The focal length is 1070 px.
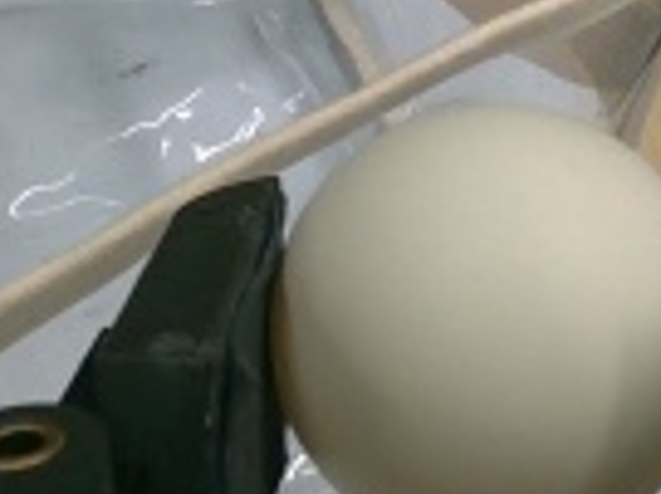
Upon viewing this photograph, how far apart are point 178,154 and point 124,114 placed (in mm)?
24

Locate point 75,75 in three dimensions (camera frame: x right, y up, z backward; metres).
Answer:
(-0.091, 0.062, -0.387)

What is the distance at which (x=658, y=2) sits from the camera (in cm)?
21.0

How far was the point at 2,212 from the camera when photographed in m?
0.353

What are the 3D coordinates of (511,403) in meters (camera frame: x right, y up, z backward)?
(0.012, -0.010, -0.069)

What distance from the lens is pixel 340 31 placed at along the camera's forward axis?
42.1 cm

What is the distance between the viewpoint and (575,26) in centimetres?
17.8

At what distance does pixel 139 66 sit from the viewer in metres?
0.395

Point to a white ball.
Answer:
[496,325]

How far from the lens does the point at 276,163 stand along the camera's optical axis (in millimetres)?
152

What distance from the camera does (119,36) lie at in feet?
1.310

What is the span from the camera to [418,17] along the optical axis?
1.419 ft
